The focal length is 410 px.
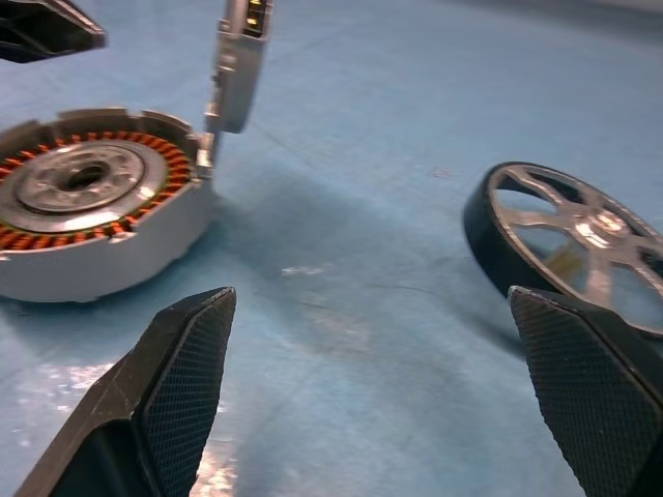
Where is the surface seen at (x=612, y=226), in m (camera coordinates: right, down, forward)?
(0.103, -0.009, 0.145)

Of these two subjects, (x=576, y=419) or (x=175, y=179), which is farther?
(x=175, y=179)

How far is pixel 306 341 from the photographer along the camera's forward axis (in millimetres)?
144

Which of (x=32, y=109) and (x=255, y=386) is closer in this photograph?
(x=255, y=386)

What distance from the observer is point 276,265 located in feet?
0.554

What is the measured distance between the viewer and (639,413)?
6.1 centimetres

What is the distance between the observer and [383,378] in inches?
5.33

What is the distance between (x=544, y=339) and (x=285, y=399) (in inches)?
3.10

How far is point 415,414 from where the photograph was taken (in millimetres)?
127

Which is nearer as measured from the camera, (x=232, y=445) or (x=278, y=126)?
(x=232, y=445)

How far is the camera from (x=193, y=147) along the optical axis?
17.3cm

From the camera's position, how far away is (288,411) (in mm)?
126

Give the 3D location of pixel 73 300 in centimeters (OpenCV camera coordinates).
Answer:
(-8.7, 1.8, 13.9)

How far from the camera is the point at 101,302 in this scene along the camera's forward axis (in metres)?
0.152

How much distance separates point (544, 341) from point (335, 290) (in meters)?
0.086

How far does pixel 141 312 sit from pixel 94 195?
1.87 inches

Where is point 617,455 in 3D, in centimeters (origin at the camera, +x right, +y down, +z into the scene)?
(4.7, 3.3, 6.5)

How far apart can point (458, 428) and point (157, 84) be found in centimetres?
28.5

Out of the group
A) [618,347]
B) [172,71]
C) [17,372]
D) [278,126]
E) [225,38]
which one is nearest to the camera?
[618,347]

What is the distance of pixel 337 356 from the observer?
0.461ft

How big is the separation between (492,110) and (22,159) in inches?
10.95

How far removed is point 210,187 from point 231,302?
80mm

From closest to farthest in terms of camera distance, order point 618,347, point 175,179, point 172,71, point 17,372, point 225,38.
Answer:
point 618,347 → point 225,38 → point 17,372 → point 175,179 → point 172,71
